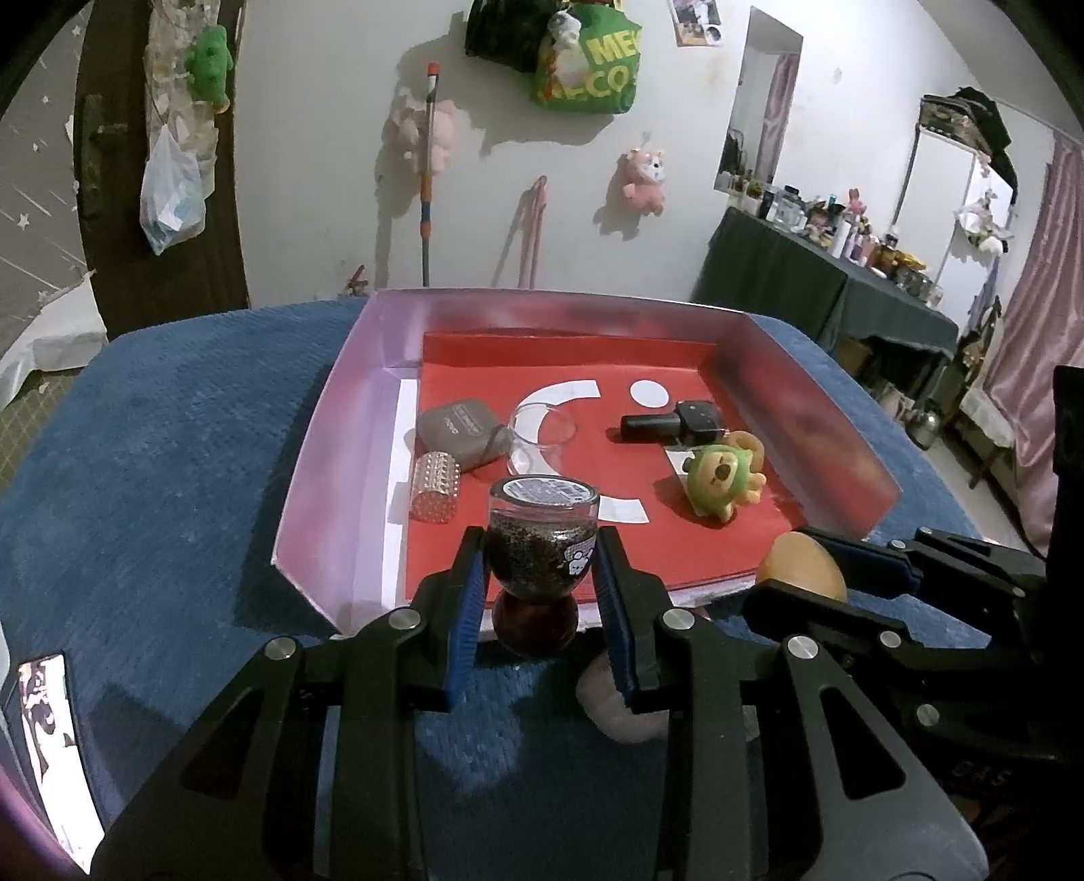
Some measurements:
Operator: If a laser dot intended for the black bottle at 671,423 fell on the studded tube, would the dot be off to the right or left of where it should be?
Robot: Left
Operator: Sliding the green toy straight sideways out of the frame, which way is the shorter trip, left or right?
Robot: Right
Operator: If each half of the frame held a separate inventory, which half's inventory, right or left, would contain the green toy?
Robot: Right
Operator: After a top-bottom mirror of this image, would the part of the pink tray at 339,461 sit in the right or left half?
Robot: Left
